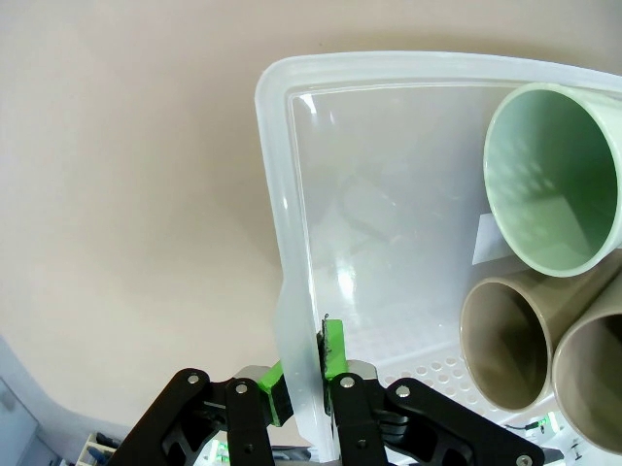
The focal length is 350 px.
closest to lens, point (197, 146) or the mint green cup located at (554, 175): mint green cup located at (554, 175)
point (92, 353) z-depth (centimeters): 33.3
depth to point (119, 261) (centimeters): 26.4
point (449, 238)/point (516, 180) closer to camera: point (516, 180)
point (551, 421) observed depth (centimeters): 52.0
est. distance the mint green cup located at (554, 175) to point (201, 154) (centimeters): 21.7
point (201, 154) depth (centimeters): 21.7
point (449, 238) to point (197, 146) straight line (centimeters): 17.3
